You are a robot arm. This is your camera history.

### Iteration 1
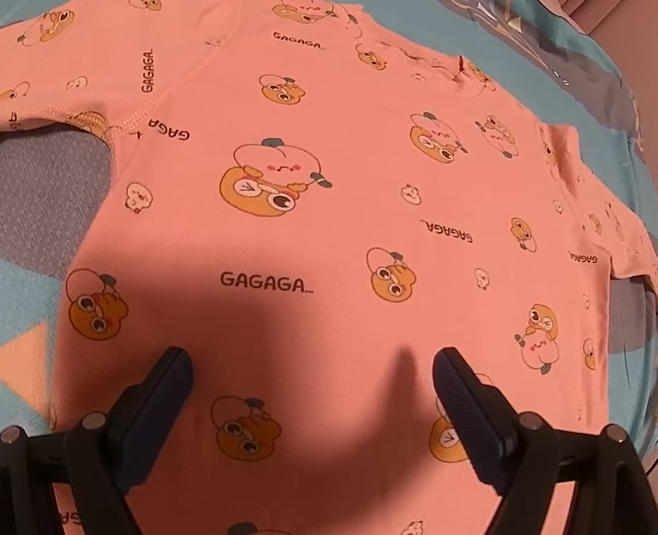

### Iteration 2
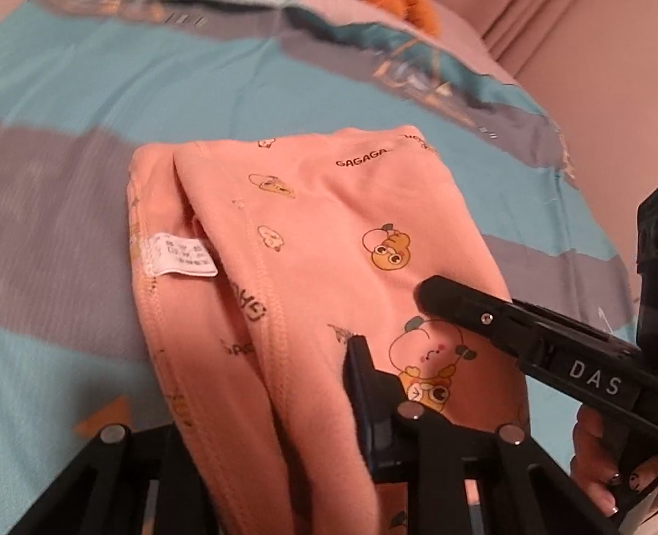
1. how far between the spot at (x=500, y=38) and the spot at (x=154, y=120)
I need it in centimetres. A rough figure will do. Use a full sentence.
The distance separating the spot at (x=500, y=38) and the spot at (x=154, y=120) is roughly 163 cm.
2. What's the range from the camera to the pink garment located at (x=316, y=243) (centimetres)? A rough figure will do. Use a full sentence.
The pink garment located at (x=316, y=243) lies at roughly 16 cm from the camera.
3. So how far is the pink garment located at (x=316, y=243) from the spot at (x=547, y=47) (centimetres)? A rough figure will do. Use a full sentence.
In the real scene, the pink garment located at (x=316, y=243) and the spot at (x=547, y=47) are separated by 182 cm, point to point.
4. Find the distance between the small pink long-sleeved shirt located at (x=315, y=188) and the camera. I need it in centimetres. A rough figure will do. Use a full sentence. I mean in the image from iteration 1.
The camera sees the small pink long-sleeved shirt located at (x=315, y=188) at a depth of 15 cm.
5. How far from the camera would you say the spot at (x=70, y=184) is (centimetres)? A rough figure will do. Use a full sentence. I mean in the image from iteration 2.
The range from the camera to the spot at (x=70, y=184) is 18 cm.
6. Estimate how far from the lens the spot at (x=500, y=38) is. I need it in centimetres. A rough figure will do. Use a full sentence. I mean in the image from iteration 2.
Relative to the camera, the spot at (x=500, y=38) sits at a depth of 115 cm.
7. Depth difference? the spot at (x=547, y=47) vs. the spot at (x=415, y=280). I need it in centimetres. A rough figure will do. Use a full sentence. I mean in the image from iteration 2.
How much farther the spot at (x=547, y=47) is than the spot at (x=415, y=280) from the camera: 97 cm.
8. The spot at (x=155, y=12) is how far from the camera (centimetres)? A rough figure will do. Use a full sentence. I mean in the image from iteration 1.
Seen from the camera, the spot at (x=155, y=12) lies at a depth of 15 cm.
